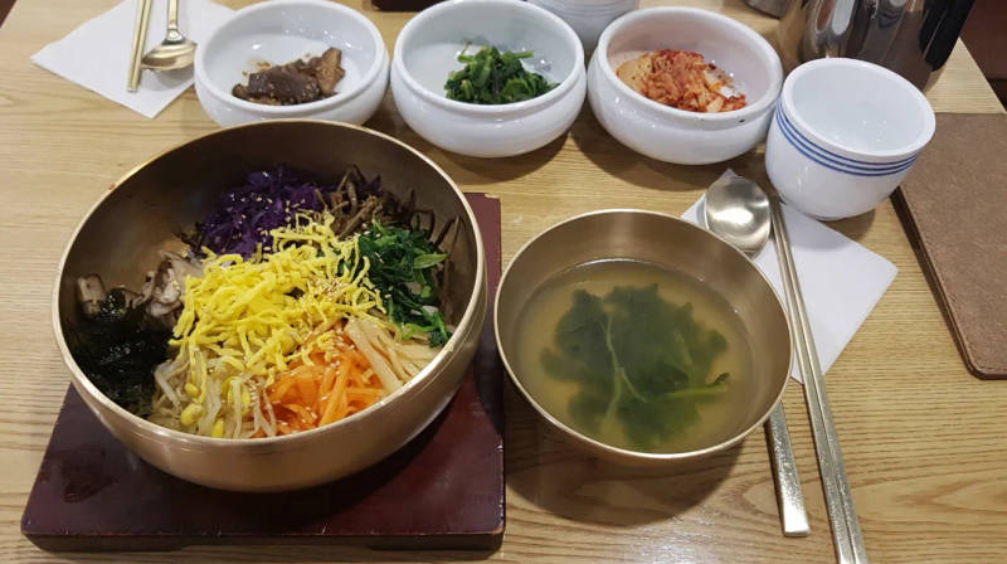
**Is the paper napkin at <823, 280> more than 20 centimetres wide, edge to edge?**
No

**Judging by the image, how wide do you think the white ceramic bowl at <671, 121> is in cm? Digits only.**
10.3

